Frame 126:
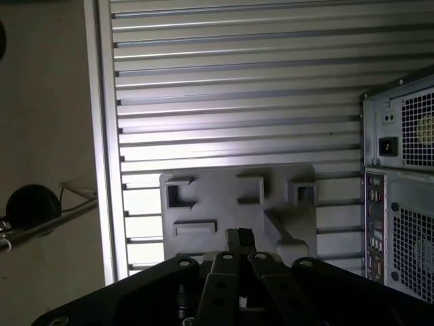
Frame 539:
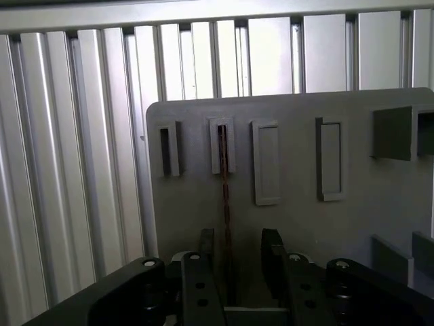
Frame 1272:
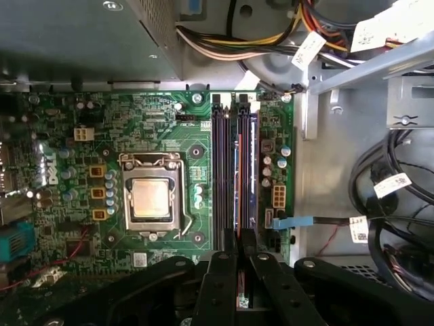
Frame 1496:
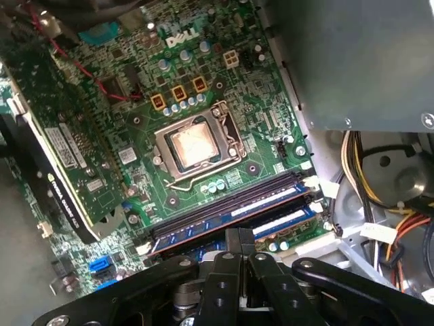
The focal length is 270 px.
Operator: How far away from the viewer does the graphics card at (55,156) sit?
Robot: 15.6 cm
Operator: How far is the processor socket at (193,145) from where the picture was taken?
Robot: 22.3 cm
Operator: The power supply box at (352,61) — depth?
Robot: 13.1 cm
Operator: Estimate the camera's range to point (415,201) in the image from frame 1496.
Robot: 22.1 cm
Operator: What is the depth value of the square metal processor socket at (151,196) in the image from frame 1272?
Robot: 22.2 cm
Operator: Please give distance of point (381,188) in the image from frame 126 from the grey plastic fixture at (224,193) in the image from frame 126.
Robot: 19.8 cm
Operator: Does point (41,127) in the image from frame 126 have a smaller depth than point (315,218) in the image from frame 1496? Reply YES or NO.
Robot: NO
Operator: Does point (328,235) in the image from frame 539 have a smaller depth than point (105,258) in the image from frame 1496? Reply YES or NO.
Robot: YES
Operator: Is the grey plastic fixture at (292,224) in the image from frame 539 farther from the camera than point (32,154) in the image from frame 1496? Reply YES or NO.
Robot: YES
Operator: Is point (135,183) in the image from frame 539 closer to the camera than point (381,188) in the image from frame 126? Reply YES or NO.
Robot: YES
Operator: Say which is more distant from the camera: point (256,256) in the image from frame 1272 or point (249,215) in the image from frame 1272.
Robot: point (249,215) in the image from frame 1272
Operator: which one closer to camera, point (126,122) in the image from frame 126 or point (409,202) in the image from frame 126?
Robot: point (409,202) in the image from frame 126
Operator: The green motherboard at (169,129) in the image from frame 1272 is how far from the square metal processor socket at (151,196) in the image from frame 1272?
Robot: 5.8 cm
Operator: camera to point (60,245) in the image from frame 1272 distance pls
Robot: 23.3 cm
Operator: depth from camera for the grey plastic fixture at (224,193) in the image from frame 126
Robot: 37.4 cm
